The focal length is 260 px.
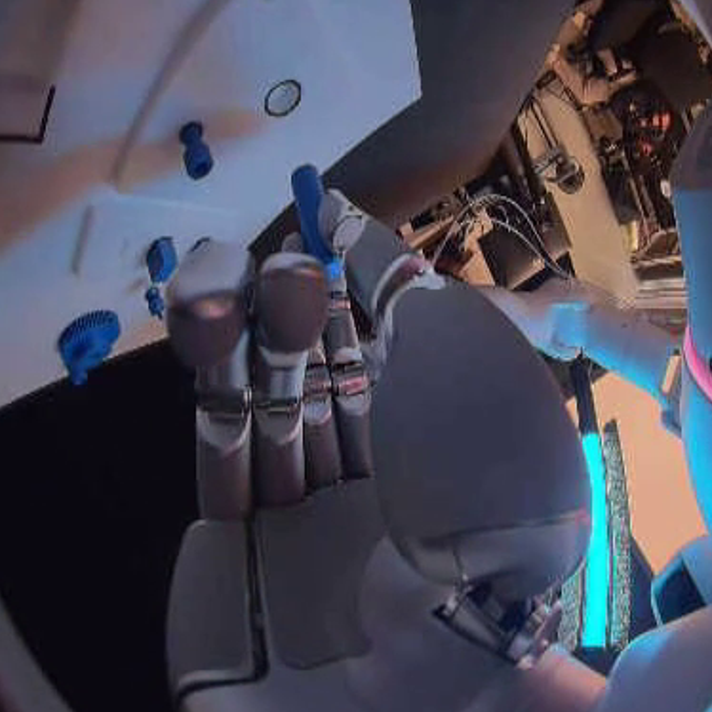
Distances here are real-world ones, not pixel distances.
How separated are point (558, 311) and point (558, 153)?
47.35 inches

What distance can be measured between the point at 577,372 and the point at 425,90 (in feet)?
1.926

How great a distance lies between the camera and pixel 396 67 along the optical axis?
12.9 centimetres

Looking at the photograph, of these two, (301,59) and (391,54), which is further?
(391,54)

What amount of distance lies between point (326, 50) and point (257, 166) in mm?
79

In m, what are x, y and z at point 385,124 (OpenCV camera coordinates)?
(0.023, -0.165, 0.190)

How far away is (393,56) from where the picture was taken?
11.8cm

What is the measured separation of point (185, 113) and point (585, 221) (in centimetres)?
316.1

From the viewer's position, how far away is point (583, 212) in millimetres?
1784

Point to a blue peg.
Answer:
(311, 204)

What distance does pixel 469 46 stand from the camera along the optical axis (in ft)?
0.419

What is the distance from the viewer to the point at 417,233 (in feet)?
5.025

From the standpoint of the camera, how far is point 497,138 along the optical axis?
13.77 inches

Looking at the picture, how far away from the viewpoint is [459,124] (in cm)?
25.0

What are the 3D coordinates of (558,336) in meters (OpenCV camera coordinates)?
(0.388, -0.023, 0.393)

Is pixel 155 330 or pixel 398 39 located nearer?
pixel 398 39

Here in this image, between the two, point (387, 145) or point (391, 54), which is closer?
point (391, 54)

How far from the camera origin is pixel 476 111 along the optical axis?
0.765 ft
